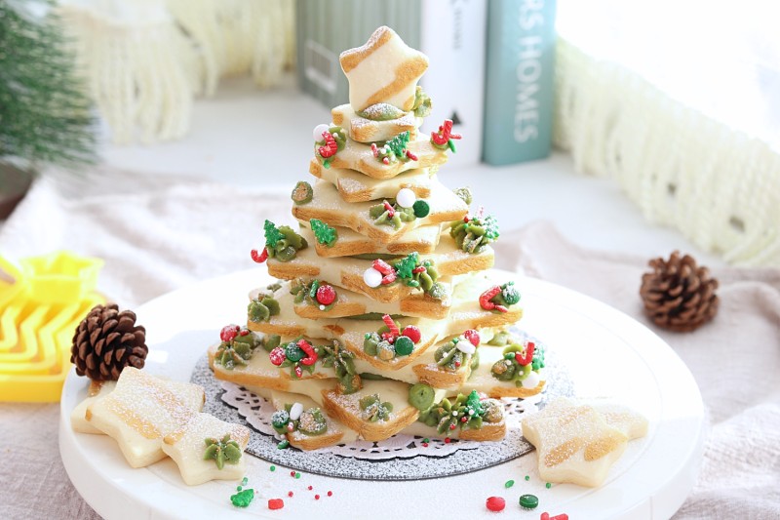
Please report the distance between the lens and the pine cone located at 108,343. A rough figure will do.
around 867 millimetres
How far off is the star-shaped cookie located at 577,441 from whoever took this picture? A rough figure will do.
around 796 millimetres
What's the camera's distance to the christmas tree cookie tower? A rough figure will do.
around 793 millimetres
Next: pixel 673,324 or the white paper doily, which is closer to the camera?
the white paper doily
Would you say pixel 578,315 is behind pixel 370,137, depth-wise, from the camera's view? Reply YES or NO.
YES
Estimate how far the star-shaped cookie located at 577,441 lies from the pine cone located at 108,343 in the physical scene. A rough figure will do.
around 252 millimetres
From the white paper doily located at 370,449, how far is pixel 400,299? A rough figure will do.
around 78 millimetres
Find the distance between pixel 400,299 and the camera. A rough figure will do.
around 802 millimetres
